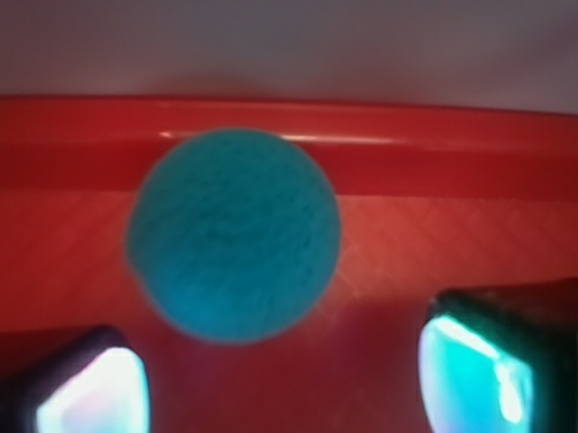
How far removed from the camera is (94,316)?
9.2 centimetres

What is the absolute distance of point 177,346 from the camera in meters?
0.092

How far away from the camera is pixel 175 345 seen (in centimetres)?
9.2

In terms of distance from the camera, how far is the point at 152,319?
0.305ft

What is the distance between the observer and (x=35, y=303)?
0.300ft

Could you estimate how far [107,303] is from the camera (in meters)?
0.093

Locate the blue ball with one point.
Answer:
[233,234]
